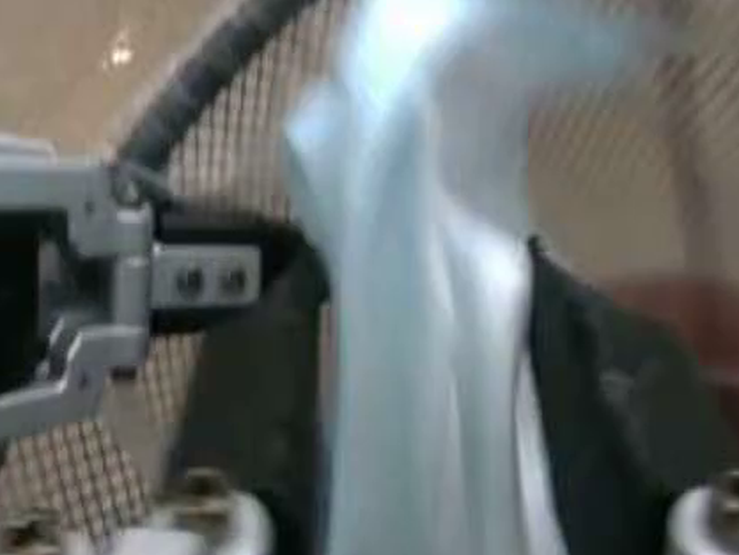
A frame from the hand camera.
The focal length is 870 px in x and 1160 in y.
Estimate how far from the lens the point at 172,311 is. (Unit: inches) Leave out the unit.
7.3
Guess how far the point at 18,16 is from the lens. (Unit: inches) Leave out the unit.
41.8
What is the depth value of the point at 45,460 (inches)? Leave out the unit.
7.2
Under 54 inches from the camera, the point at 144,9?
Yep.
Find which of the point at 96,229 and the point at 2,78 lies farther from the camera.
point at 2,78
If I'm looking through this camera, how far away is the point at 112,201 (inches)? Leave out the unit.
6.7
